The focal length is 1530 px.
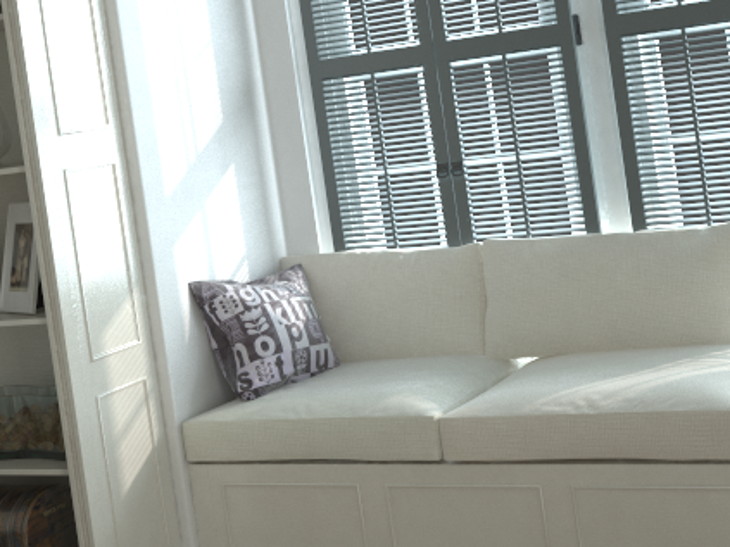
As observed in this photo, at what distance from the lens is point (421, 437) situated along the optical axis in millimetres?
4031

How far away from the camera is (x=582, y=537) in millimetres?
3905

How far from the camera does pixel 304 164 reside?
194 inches

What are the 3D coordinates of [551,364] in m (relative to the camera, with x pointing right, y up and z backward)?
(0.51, -0.25, -4.36)

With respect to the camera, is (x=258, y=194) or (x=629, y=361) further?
(x=258, y=194)

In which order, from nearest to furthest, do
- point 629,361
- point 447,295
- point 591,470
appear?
point 591,470, point 629,361, point 447,295

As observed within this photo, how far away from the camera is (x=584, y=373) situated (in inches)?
164

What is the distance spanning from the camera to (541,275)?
14.7 ft

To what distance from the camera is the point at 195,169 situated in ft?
14.8

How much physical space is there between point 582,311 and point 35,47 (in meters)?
1.70

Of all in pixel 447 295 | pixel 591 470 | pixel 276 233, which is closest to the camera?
pixel 591 470

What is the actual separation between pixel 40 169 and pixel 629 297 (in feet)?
5.47

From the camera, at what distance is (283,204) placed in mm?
4976

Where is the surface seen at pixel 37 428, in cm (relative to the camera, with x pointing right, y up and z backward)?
(-91, -43, -423)

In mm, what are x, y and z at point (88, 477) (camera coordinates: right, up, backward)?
(-721, -531, -4006)

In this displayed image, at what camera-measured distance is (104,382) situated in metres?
4.09

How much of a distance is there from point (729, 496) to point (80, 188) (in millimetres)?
1790

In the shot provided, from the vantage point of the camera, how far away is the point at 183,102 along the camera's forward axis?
14.7 feet

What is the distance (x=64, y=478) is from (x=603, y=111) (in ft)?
6.25

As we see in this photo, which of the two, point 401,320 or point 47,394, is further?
point 401,320

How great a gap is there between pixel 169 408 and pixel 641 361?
4.24 ft

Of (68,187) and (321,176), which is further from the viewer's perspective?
(321,176)

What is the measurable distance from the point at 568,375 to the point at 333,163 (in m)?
1.12
